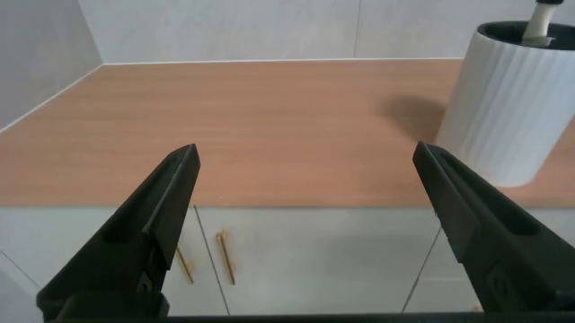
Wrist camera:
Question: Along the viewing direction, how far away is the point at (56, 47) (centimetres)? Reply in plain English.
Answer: From the lens, the point at (56, 47) is about 74.1 centimetres away.

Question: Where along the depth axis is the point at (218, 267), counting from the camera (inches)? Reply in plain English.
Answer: The distance between the lens and the point at (218, 267) is 21.3 inches.

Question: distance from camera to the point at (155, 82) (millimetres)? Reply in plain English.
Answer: Measured from the camera, the point at (155, 82) is 783 millimetres away.

